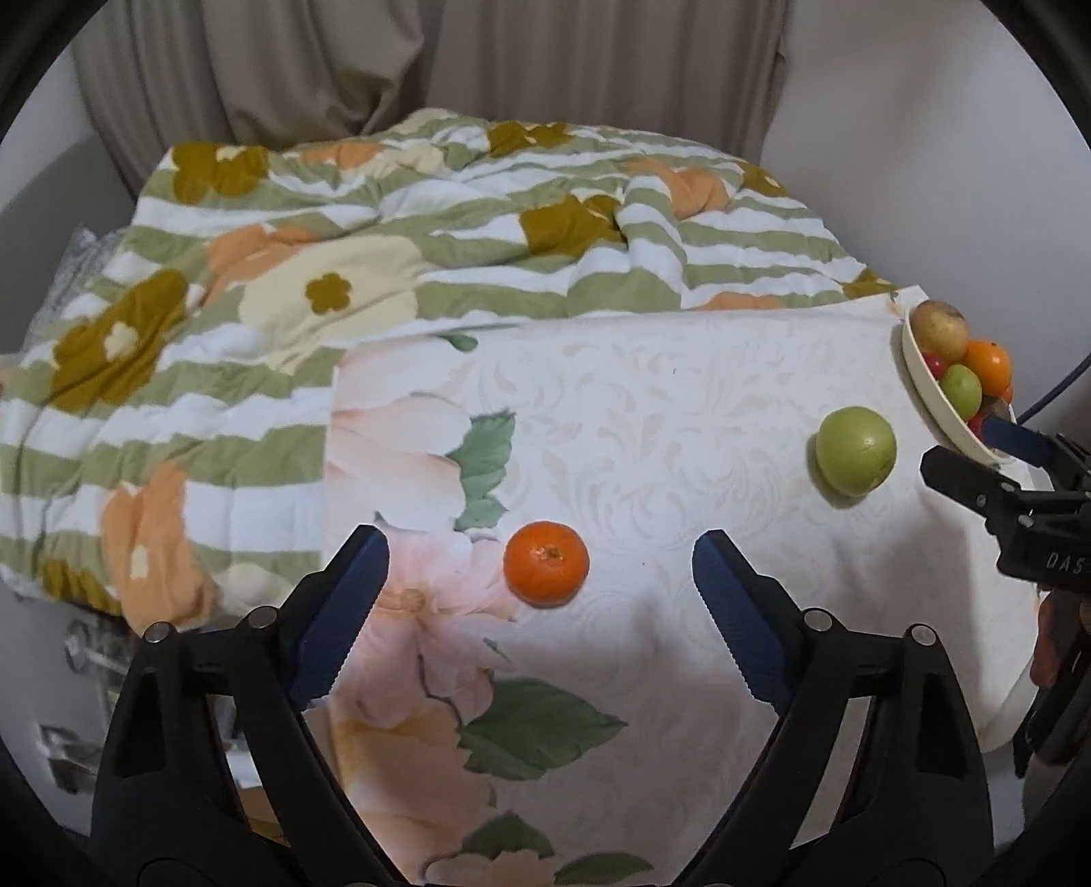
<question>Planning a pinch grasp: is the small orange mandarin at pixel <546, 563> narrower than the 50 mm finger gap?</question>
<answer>yes</answer>
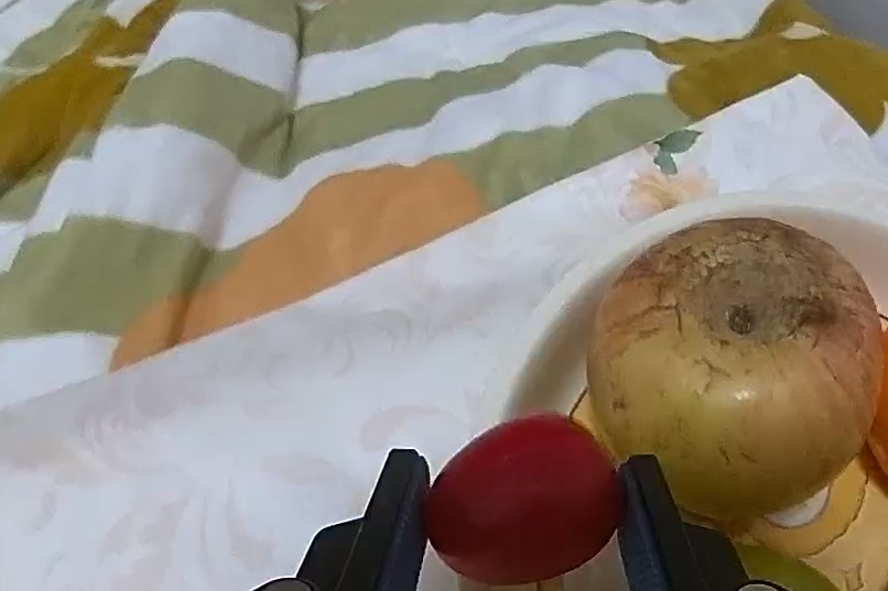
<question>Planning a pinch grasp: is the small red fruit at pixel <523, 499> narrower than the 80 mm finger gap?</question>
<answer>yes</answer>
